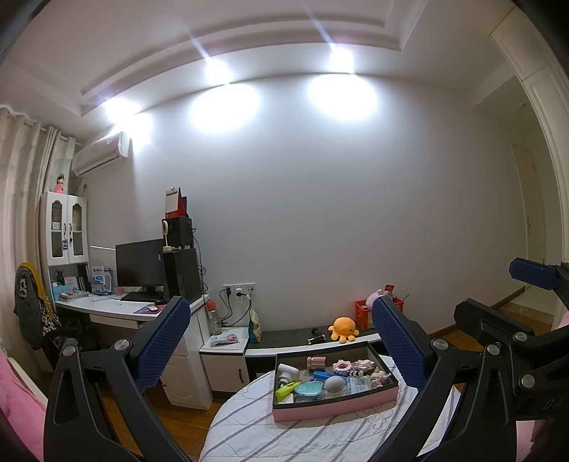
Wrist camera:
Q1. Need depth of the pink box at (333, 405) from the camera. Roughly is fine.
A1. 0.3 m.

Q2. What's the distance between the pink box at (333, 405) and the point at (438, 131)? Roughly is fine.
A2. 2.3 m.

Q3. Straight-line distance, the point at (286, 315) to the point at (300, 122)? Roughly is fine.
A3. 1.5 m.

